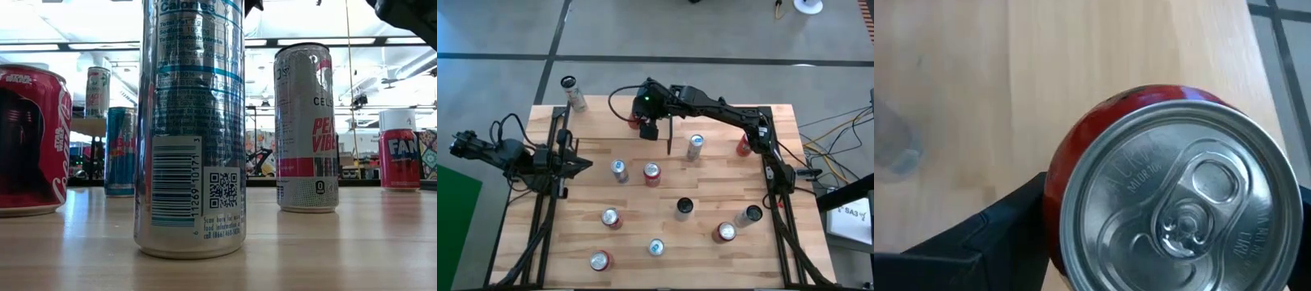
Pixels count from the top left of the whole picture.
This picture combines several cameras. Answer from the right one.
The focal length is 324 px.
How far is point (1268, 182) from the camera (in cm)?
7.8
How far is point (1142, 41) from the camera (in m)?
0.236
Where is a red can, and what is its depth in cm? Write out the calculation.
Position in the image: (1162, 202)
Edge pixels: (1044, 200), (1300, 200)
Span in the image = 1300 − 1044 = 256 px
Actual span ≈ 6.3 cm
Distance = focal length × actual span ÷ span in the image = 324 × 6.3 ÷ 256 = 8.0 cm
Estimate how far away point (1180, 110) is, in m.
0.074
